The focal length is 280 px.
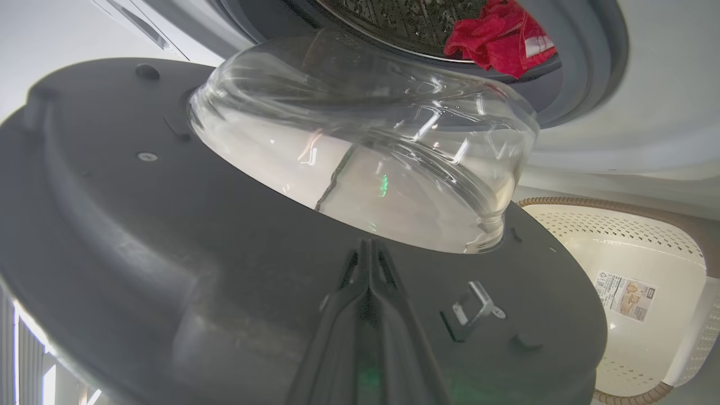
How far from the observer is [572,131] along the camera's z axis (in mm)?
247

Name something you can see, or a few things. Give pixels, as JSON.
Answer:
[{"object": "small metal latch hook", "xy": [476, 306]}]

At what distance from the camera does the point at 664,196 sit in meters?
0.292

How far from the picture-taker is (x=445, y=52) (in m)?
0.355

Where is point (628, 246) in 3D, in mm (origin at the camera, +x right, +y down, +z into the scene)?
(416, 70, 403)

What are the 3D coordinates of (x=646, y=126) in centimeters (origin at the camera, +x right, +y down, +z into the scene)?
(20.4, -5.3, 18.4)

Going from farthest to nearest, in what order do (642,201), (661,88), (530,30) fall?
(642,201), (530,30), (661,88)

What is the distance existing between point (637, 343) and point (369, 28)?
0.572 meters

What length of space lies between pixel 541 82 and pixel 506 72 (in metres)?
0.042

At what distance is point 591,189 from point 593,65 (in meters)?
0.315

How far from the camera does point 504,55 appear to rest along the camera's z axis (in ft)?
0.960

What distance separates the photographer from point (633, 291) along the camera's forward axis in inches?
15.14

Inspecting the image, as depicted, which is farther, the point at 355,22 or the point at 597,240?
the point at 597,240

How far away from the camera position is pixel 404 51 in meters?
0.373

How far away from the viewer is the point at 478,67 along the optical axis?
341mm

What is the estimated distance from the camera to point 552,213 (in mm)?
456

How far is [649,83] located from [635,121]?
0.064m

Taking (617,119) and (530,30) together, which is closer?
(617,119)
